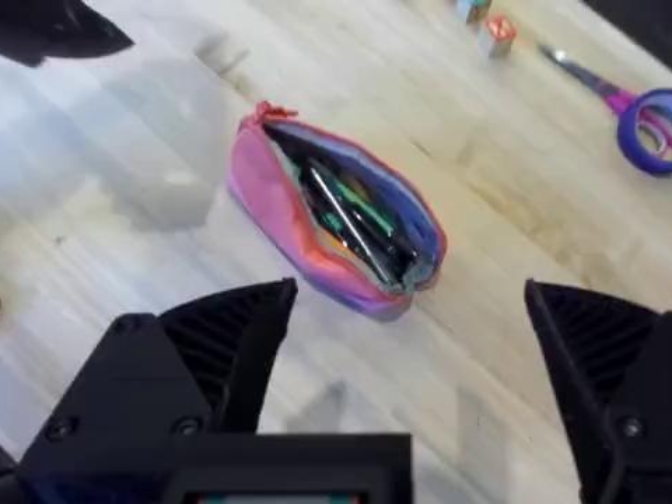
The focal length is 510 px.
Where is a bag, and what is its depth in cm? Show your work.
Location: (340, 212)
Endpoints: (236, 141), (428, 282)
Size in the image = √((428 − 236)² + (282 − 141)²) = 238 px
Real size ≈ 21.5 cm
Depth = focal length × real size / size in the image = 510 × 21.5 / 238 = 46.1 cm
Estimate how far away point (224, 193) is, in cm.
50.3
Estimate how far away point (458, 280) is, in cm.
51.0
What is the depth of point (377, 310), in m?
0.489
